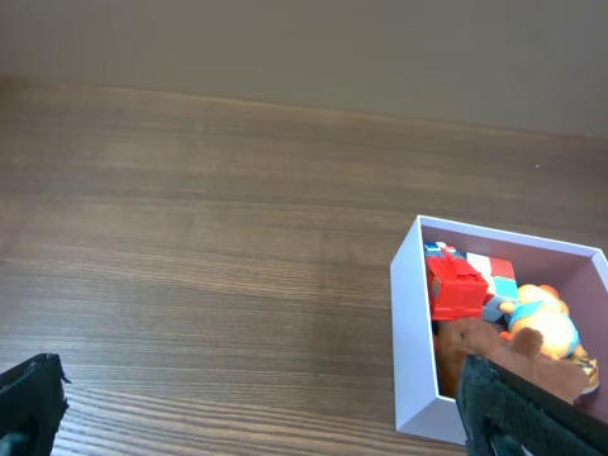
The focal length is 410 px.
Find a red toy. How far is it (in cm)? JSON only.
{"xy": [457, 285], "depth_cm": 37.5}
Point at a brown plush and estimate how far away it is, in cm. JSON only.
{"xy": [469, 336], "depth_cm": 36.2}
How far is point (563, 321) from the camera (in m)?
0.38
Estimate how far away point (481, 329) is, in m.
0.36
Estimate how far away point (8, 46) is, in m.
0.66
